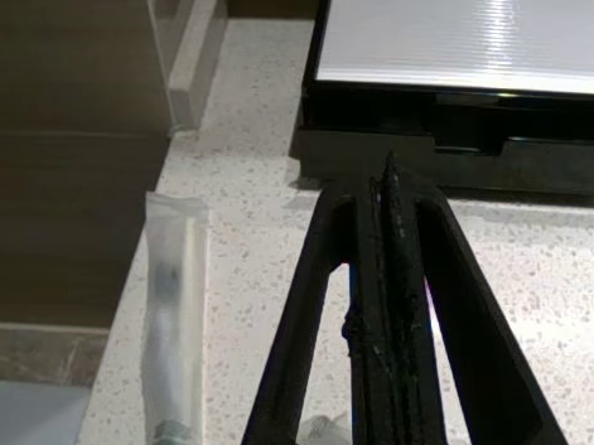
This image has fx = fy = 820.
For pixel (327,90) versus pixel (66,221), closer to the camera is pixel (327,90).
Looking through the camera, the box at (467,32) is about 554 mm away.
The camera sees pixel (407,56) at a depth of 539 mm.
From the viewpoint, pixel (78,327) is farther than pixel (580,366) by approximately 347 mm.
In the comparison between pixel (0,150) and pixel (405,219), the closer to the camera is pixel (405,219).
